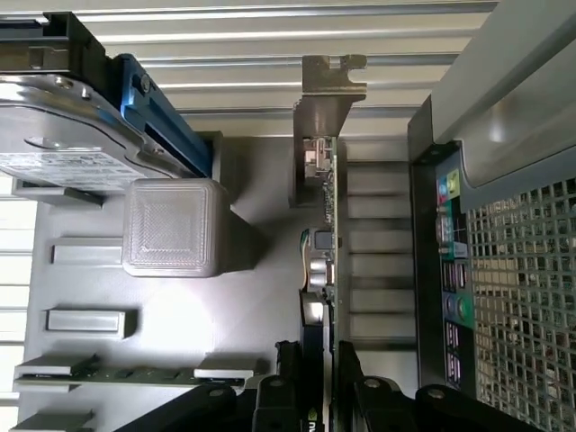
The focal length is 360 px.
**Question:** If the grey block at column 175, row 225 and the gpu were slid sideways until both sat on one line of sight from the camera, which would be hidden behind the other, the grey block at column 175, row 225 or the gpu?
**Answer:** the gpu

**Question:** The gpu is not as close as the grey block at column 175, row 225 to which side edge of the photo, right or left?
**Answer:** left

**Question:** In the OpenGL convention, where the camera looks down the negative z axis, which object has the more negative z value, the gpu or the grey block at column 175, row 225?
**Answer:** the gpu

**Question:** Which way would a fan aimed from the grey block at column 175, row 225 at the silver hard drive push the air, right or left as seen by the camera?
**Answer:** left

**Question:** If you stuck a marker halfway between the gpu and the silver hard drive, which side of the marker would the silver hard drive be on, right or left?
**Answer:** left

